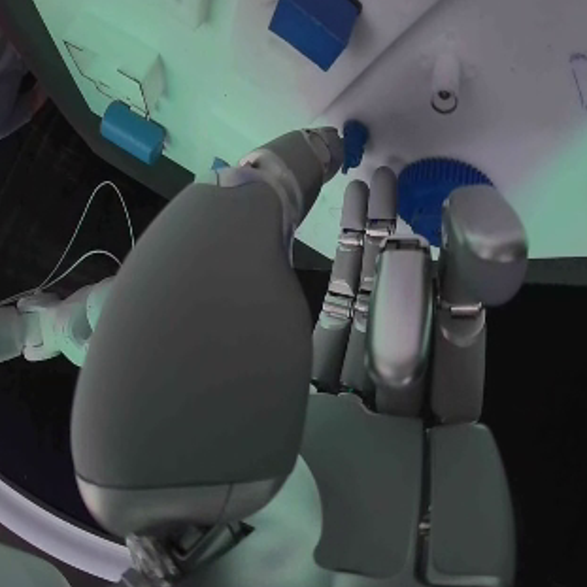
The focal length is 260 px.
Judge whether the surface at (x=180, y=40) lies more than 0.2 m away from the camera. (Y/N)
N
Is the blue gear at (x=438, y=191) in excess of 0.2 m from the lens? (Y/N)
N
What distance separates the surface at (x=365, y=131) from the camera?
around 0.111 m
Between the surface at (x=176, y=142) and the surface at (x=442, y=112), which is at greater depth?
the surface at (x=176, y=142)
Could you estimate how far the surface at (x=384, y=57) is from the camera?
around 0.075 m
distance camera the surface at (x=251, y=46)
around 0.085 m
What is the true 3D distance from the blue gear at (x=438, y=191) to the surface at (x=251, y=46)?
around 0.100 m
